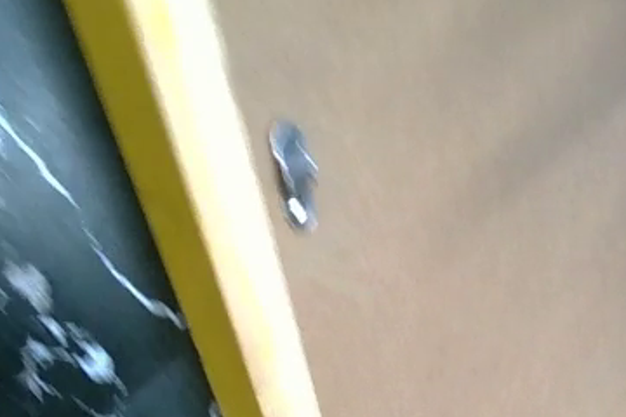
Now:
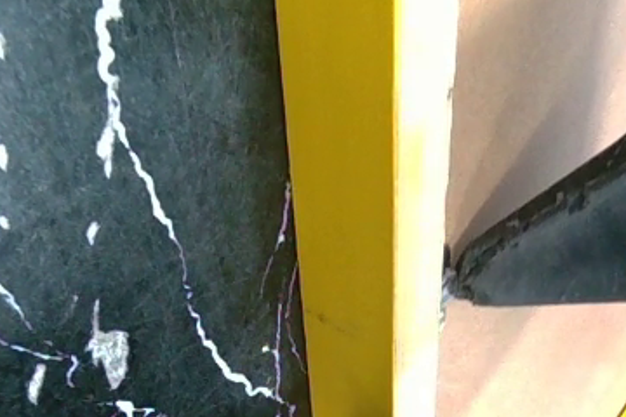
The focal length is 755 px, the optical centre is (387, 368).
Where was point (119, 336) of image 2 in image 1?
[35, 272]
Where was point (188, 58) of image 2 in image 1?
[51, 67]
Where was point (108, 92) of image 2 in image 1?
out of view
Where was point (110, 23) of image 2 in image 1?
out of view
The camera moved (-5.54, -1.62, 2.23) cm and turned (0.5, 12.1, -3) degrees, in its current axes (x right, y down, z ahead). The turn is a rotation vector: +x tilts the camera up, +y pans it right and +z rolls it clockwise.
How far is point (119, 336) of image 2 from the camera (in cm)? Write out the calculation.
Same point in image 1: (35, 272)
Lens distortion: small
Corrected for the turn = (35, 272) rotated by (-0.5, -12.1, 3) degrees = (-177, 241)
Parallax in x = -177 − 119 = -296 px
Pixels from centre = -177 − 387 = -564 px
Depth = (focal length × move right − pixels from centre × move ahead) ÷ parallax = (755 × (-5.54) − (-564) × 2.23) ÷ (-296) = (-4182.7 − (-1257.72)) ÷ (-296) = -2924.98 ÷ (-296) = 9.9 cm
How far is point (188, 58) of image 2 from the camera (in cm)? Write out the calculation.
Same point in image 1: (51, 67)
Lens distortion: small
Corrected for the turn = (51, 67) rotated by (-0.5, -12.1, 3) degrees = (-142, 13)
Parallax in x = -142 − 188 = -330 px
Pixels from centre = -142 − 387 = -529 px
Depth = (focal length × move right − pixels from centre × move ahead) ÷ parallax = (755 × (-5.54) − (-529) × 2.23) ÷ (-330) = (-4182.7 − (-1179.67)) ÷ (-330) = -3003.03 ÷ (-330) = 9.1 cm
